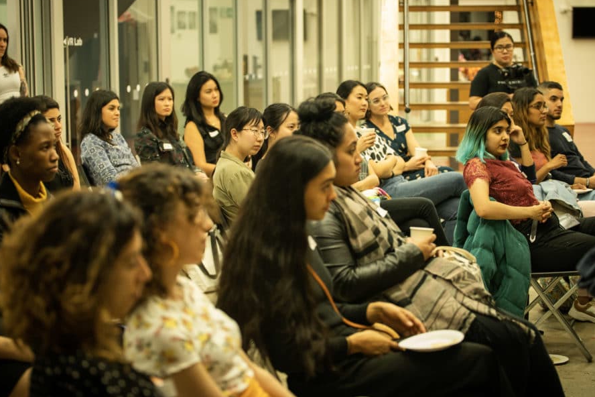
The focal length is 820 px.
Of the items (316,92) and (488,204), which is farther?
(316,92)

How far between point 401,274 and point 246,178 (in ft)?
5.48

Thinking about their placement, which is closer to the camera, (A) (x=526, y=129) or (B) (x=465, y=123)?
(A) (x=526, y=129)

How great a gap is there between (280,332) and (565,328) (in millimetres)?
2466

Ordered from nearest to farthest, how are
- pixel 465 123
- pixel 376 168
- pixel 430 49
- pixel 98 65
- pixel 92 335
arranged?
pixel 92 335 → pixel 376 168 → pixel 98 65 → pixel 465 123 → pixel 430 49

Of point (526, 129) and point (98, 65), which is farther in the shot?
point (98, 65)

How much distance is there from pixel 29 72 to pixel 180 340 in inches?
193

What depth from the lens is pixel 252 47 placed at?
10.5 m

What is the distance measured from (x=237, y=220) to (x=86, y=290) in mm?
853

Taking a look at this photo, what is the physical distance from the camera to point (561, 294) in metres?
5.06

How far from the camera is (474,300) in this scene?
2919 millimetres

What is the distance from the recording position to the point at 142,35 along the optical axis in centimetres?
787

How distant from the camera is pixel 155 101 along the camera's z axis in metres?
5.82

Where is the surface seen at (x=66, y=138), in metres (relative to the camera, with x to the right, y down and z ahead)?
(-1.87, -0.48, 6.63)

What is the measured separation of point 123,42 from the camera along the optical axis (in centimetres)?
754

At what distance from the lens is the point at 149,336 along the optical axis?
1.77m

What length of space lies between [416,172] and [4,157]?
3.40 metres

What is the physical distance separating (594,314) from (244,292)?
3.41 meters

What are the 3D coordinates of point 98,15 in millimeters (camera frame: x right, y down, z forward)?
(-1723, -1590, 7106)

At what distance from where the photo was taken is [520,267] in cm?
399

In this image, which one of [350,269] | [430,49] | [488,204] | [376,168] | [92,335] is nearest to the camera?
[92,335]

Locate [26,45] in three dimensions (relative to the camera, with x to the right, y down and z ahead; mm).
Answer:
(-2032, -1148, 6155)

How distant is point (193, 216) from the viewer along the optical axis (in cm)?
196
